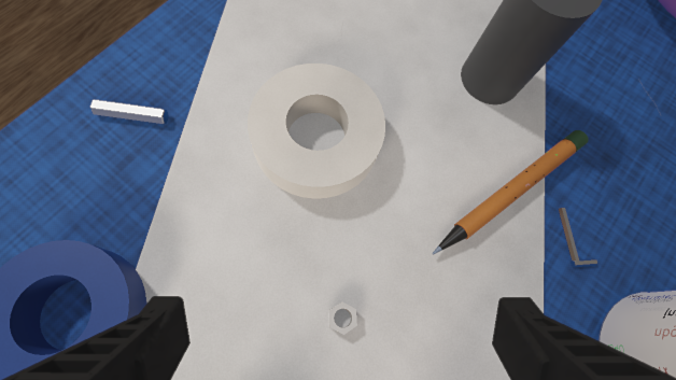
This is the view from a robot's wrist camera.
the hex key at (x=572, y=243) sideways distance from gripper - Right: 12.3 centimetres.
fingertip-to-pen distance - 13.4 centimetres.
wrist image vertical delta from the gripper axis to the roll of tape at (x=326, y=99) - Up: 5.3 centimetres.
Wrist camera up/down from the tool axis toward the cylinder at (x=531, y=26) - Up.
the roll of tape at (x=326, y=99) offset left or right of the jaws - Left: 0.7 centimetres.
fingertip offset to the nut - Right: 0.5 centimetres; down: 4.3 centimetres; forward: 5.4 centimetres.
the roll of tape at (x=27, y=293) depth value - 16.5 centimetres.
